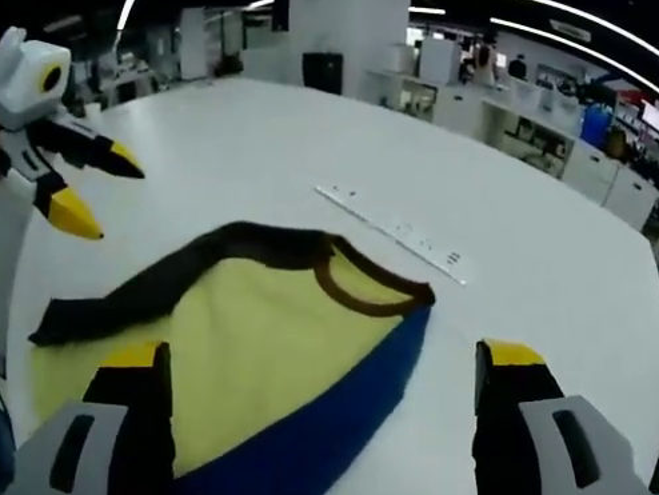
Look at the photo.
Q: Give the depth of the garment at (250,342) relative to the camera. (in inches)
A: 10.0
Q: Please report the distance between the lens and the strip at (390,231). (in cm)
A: 39.9
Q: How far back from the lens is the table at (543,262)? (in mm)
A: 355
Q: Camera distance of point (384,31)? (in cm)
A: 233.6
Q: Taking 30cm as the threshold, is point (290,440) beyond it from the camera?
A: no
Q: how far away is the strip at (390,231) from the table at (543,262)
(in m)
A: 0.261
